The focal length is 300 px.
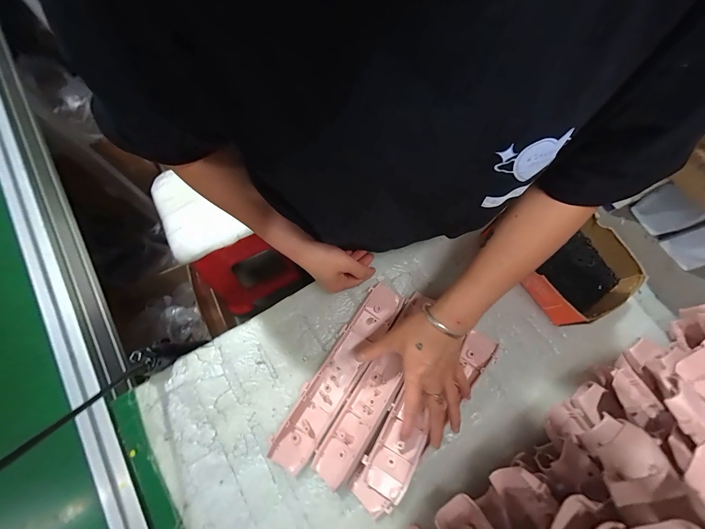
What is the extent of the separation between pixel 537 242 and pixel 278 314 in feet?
1.148

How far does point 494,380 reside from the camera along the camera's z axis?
0.443 m

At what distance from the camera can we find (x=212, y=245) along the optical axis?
772 mm

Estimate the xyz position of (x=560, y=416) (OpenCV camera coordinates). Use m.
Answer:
(0.267, 0.195, 0.388)

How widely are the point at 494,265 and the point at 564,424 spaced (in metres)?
0.245

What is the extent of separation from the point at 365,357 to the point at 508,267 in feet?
0.635

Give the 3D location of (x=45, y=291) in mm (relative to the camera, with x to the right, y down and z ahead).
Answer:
(-467, 41, 460)

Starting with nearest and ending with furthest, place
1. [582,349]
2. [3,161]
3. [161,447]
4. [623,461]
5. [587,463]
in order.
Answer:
[623,461] → [587,463] → [161,447] → [582,349] → [3,161]

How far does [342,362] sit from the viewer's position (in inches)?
17.16

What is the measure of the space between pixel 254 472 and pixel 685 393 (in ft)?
1.546

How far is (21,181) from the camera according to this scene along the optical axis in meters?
0.521

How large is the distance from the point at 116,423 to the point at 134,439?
3.5 centimetres

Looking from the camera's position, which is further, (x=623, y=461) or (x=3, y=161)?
(x=3, y=161)

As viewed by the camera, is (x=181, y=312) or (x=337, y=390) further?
(x=181, y=312)

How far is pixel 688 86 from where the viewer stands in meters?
0.186

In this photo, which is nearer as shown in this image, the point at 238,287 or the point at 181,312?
the point at 181,312

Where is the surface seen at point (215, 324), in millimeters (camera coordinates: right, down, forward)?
(-447, 196, 986)

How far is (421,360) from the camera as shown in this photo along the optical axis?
0.347 m

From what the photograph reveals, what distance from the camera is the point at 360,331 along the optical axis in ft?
1.478

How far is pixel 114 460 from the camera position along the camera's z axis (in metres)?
0.402

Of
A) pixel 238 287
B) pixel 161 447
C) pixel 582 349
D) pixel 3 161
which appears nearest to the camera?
pixel 161 447

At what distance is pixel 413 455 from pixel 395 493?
0.153ft

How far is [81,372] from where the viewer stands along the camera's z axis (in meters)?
0.435
